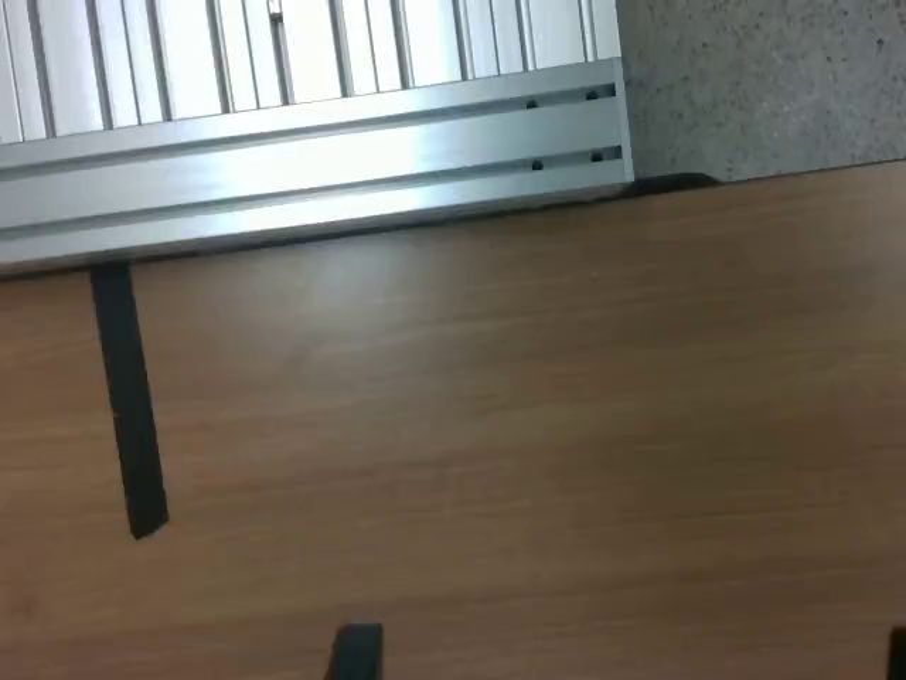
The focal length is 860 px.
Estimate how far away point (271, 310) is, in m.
0.499
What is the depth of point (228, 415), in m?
0.503
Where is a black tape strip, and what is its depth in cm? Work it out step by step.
Location: (128, 395)
Opposite edges: (108, 262), (151, 532)
Size in the image = sqrt((151 - 108)^2 + (532 - 262)^2) = 273 px
Real size ≈ 15.9 cm
Distance = focal length * real size / size in the image = 860 * 15.9 / 273 = 50.1 cm
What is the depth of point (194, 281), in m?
0.501
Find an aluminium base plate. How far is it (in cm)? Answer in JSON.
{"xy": [313, 156], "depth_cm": 46.0}
